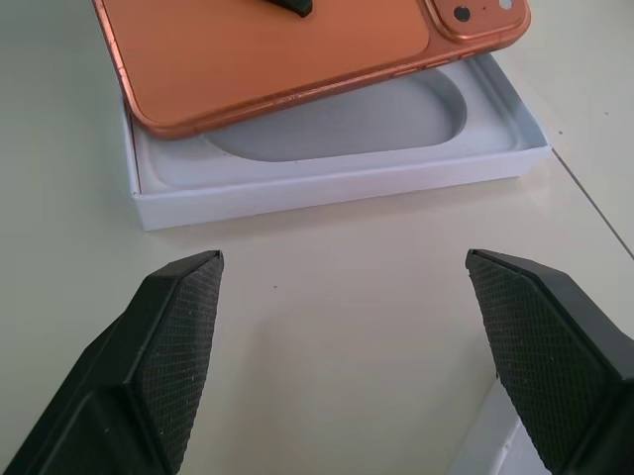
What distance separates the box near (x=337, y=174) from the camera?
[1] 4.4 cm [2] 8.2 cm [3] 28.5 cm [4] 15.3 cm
[4]

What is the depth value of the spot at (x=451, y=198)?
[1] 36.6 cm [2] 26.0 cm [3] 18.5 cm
[3]

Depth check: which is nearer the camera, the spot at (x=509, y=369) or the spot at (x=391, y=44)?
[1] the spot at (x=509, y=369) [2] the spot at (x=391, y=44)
[1]

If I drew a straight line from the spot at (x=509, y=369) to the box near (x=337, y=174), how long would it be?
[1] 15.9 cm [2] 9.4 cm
[2]

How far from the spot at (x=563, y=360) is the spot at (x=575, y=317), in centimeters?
0.8 cm

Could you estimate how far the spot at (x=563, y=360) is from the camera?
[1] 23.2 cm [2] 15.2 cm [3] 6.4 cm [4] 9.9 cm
[3]

